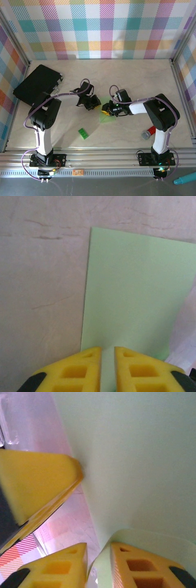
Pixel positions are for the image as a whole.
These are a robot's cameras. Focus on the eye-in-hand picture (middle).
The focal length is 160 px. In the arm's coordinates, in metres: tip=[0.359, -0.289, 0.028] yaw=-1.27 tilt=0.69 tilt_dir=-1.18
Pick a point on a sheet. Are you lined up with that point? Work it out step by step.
Sheet: pixel (139, 294)
Going straight down, the gripper lands at: (100, 348)
Error right in the image ≈ 0.031 m
Error up in the image ≈ 0.028 m
Image right, in the arm's axes = (cos(yaw), sin(yaw)) = (cos(-1.27), sin(-1.27)) = (0.296, -0.955)
Image up, in the arm's axes = (-sin(yaw), cos(yaw)) = (0.955, 0.296)
Move = error right × image right + error up × image up = 0.031 × (0.296, -0.955) + 0.028 × (0.955, 0.296) = (0.036, -0.021) m
Target = tip + move = (0.359, -0.289) + (0.036, -0.021) = (0.395, -0.310) m
Distance to move = √(0.036² + (-0.021)²) = 0.042 m
Lined up (within 0.02 m)? 0.042 ≥ 0.02, so no
